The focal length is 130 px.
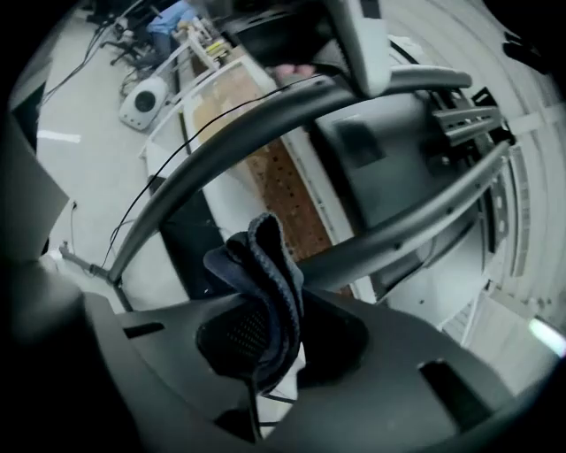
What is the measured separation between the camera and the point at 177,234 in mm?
278

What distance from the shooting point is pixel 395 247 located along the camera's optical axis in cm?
12.0

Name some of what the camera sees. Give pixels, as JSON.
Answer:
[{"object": "dark blue cloth", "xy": [261, 284]}]

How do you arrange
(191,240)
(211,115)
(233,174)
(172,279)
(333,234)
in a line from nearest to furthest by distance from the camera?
(172,279)
(191,240)
(211,115)
(233,174)
(333,234)

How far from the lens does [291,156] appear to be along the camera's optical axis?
103.7cm

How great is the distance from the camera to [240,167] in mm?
951

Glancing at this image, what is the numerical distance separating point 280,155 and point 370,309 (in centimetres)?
124.2

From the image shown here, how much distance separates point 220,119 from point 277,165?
697mm

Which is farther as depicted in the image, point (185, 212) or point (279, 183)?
point (279, 183)

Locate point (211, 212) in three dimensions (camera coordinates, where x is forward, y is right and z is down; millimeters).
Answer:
(464, -276, -42)

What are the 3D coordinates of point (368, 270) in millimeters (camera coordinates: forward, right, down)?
(120, 85, 47)

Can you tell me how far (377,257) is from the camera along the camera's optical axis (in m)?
0.120

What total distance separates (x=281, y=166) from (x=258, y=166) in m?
0.218

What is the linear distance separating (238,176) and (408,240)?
0.938 metres

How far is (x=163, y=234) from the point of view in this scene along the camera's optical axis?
23.8 centimetres

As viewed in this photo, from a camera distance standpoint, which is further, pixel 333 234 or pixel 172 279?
pixel 333 234

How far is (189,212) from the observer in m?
0.349

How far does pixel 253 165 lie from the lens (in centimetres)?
116.6
